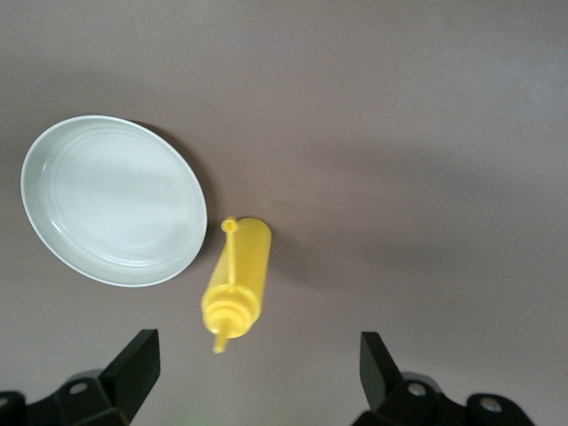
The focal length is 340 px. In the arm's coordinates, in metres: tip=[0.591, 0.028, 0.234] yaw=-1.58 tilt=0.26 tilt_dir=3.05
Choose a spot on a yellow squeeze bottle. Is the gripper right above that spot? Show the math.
Yellow squeeze bottle: pixel (232, 302)
Spot straight below the gripper: (278, 190)
Offset right in the picture: about -0.032 m
Offset up in the picture: about -0.042 m
Picture right, in the arm's axes = (cos(yaw), sin(yaw)) = (cos(-1.58), sin(-1.58)) = (-0.009, -1.000)
Picture up, in the arm's axes = (-sin(yaw), cos(yaw)) = (1.000, -0.009)
Move = offset right * picture right + offset up * picture up = -0.032 * (-0.009, -1.000) + (-0.042) * (1.000, -0.009) = (-0.042, 0.032) m
Goal = tip + move = (0.591, 0.028) + (-0.042, 0.032) = (0.549, 0.060) m
Length of the move = sqrt((-0.042)^2 + 0.032^2) = 0.053 m
Lined up (within 0.02 m)? 0.053 >= 0.02, so no
